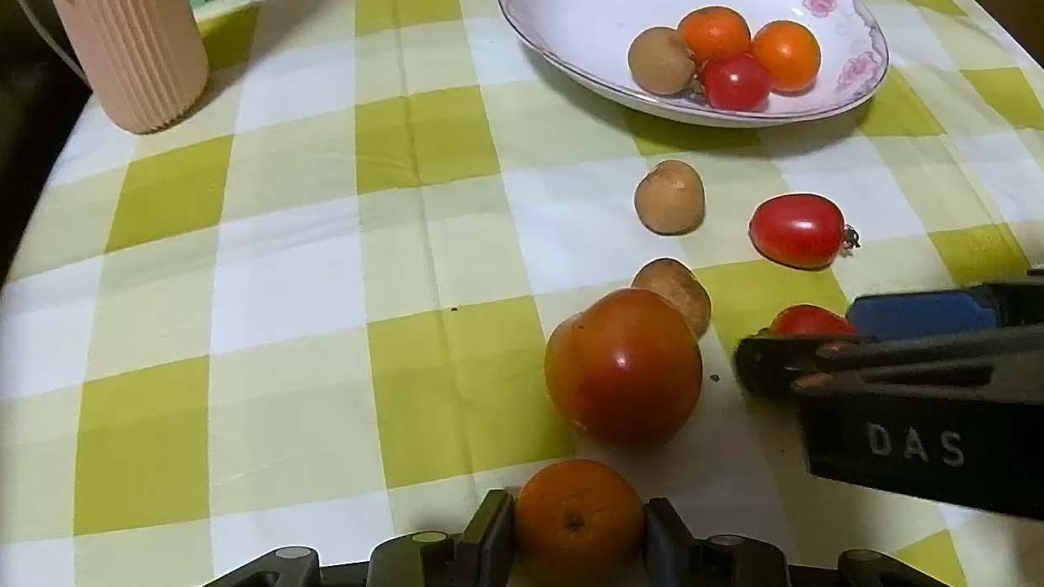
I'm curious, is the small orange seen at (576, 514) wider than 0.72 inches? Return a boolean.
true
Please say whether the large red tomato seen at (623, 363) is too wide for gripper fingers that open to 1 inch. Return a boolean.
true
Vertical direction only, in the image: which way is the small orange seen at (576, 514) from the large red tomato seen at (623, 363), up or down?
down
